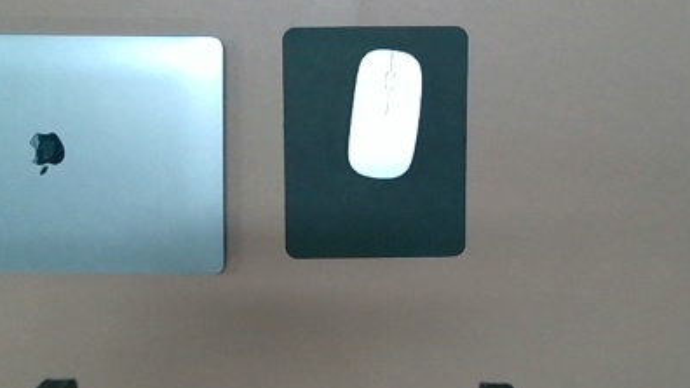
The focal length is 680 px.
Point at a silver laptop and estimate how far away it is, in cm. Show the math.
Location: (40, 153)
Edges: (47, 270), (50, 36)
Span in pixels = sqrt((50 - 47)^2 + (270 - 36)^2) = 234 px
Physical span ≈ 20.6 cm
Depth = focal length * physical span / span in pixels = 680 * 20.6 / 234 = 59.9 cm
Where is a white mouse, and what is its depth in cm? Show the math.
Location: (389, 79)
Edges: (377, 179), (394, 51)
Span in pixels = sqrt((394 - 377)^2 + (179 - 51)^2) = 129 px
Physical span ≈ 11.4 cm
Depth = focal length * physical span / span in pixels = 680 * 11.4 / 129 = 60.1 cm
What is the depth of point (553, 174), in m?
0.609
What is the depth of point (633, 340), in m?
0.626
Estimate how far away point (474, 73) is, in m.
0.598
